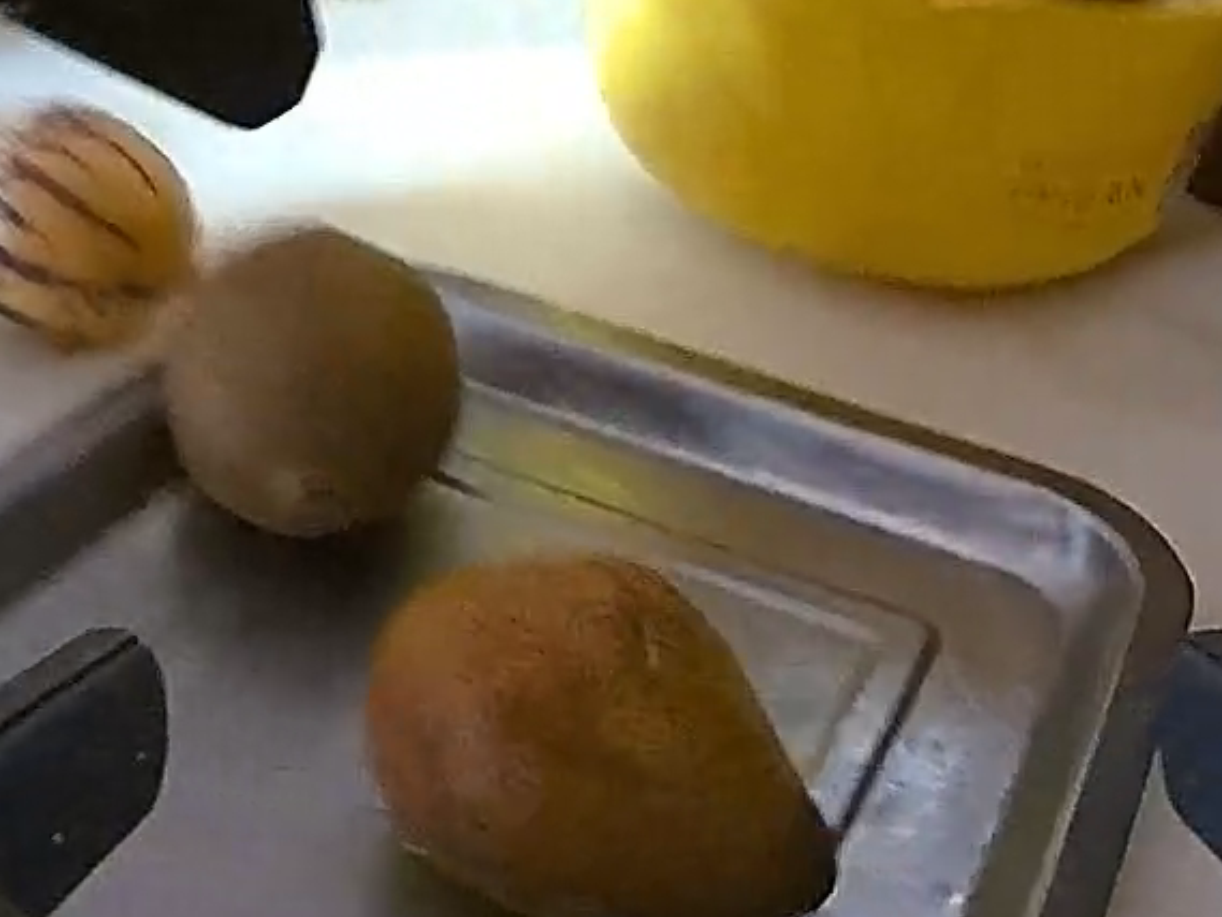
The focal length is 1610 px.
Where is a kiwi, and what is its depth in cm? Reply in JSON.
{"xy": [312, 381], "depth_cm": 27.4}
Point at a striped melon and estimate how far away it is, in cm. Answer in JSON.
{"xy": [74, 217], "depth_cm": 31.2}
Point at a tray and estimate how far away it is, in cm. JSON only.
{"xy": [1031, 563], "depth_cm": 30.6}
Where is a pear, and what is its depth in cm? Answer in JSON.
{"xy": [580, 746], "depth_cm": 20.2}
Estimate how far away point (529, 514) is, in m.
0.307
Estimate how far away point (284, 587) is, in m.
0.279
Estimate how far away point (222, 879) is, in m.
0.219
